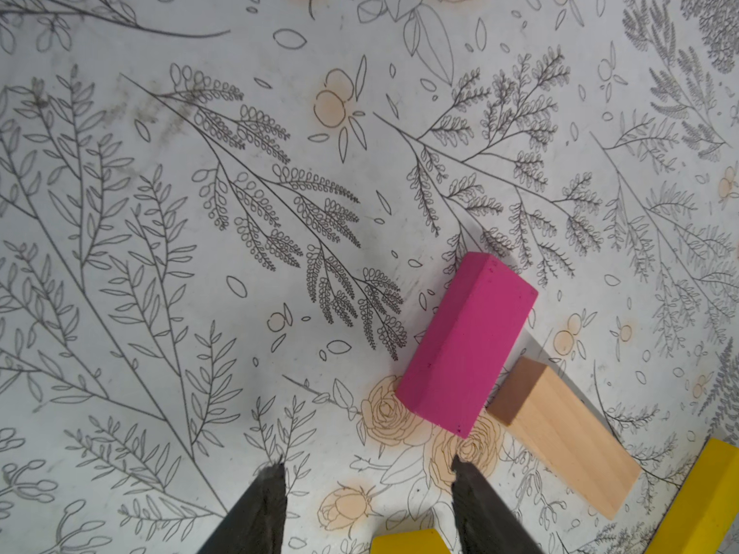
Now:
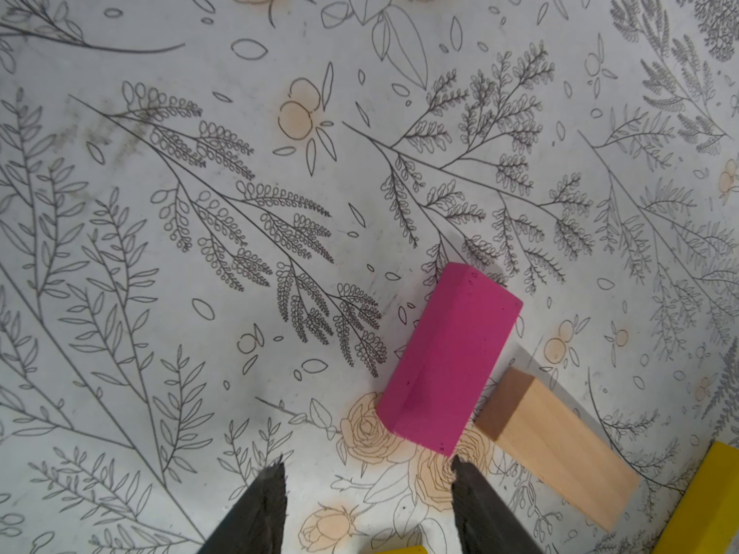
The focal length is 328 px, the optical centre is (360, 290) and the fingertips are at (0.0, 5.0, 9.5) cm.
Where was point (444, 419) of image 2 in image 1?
[460, 403]
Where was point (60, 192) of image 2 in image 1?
[107, 167]
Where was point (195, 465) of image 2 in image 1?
[222, 439]
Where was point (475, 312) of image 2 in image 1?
[492, 301]
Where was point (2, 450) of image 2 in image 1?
[39, 416]
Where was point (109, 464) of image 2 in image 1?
[141, 434]
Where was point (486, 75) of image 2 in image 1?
[507, 75]
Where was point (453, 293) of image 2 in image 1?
[472, 282]
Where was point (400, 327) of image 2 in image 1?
[420, 312]
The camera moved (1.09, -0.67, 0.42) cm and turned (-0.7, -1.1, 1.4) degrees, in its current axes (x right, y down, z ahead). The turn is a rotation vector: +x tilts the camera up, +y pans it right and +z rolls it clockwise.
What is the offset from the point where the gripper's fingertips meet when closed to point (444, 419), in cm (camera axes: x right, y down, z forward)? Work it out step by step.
In image 1: (460, 403)
Lens distortion: small
Without the rotation = (460, 403) rotated by (0.7, 1.1, -1.4) degrees = (469, 397)
Parallax in x = 469 − 444 = 25 px
Pixels from centre = 469 − 360 = 109 px
Depth = (focal length × move right − pixels from centre × move ahead) / parallax = (328 × 1.09 − 109 × 0.42) / 25 = (357.52 − 45.78) / 25 = 311.74 / 25 = 12.5 cm
Right of the camera ≈ 3.2 cm
Down from the camera ≈ 4.6 cm
Offset = (right, down, depth) − fingertips = (3.2, 4.6, 12.5) − (0.0, 5.0, 9.5) = (3.2, -0.4, 3.0) cm
Between the fingers? no
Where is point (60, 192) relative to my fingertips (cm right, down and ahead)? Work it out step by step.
In image 1: (107, 167)
Lens distortion: small
Without the rotation = (107, 167) rotated by (0.7, 1.1, -1.4) degrees = (113, 170)
Parallax in x = 113 − 60 = 53 px
Pixels from centre = 113 − 360 = -247 px
Depth = (focal length × move right − pixels from centre × move ahead) / parallax = (328 × 1.09 − (-247) × 0.42) / 53 = (357.52 − (-103.74)) / 53 = 461.26 / 53 = 8.7 cm
Right of the camera = (x − centre x) × depth / focal length = (60 − 360) × 8.7 / 328 = -8.0 cm
Down from the camera = (y − centre y) × depth / focal length = (192 − 290) × 8.7 / 328 = -2.6 cm
Offset = (right, down, depth) − fingertips = (-8.0, -2.6, 8.7) − (0.0, 5.0, 9.5) = (-8.0, -7.6, -0.8) cm
Between the fingers? no
